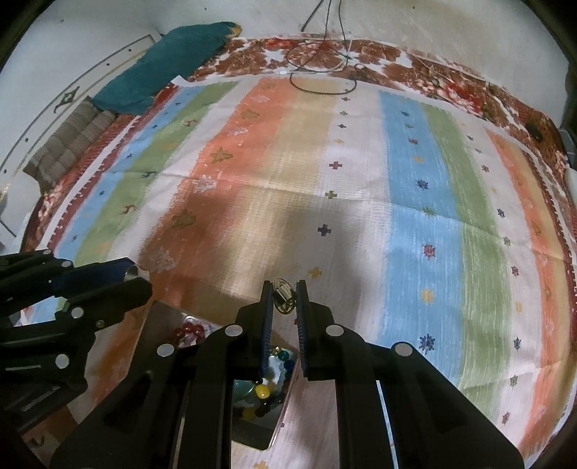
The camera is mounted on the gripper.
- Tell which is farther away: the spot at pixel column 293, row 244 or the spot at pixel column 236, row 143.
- the spot at pixel column 236, row 143
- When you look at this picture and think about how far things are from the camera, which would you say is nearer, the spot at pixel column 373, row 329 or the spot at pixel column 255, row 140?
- the spot at pixel column 373, row 329
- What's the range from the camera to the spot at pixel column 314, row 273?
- 24.2 centimetres
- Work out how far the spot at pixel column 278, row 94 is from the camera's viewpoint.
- 44.3 centimetres
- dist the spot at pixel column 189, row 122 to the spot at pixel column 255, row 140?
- 19.9 centimetres
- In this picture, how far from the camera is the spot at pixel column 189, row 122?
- 42.3 centimetres
